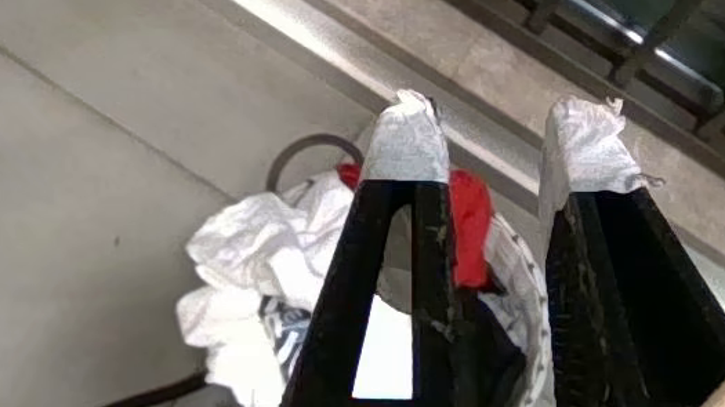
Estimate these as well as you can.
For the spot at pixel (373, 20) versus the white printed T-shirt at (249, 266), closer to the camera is the white printed T-shirt at (249, 266).
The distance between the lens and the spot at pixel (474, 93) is 3.9 feet.
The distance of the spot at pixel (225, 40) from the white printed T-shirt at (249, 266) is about 2.1 feet.
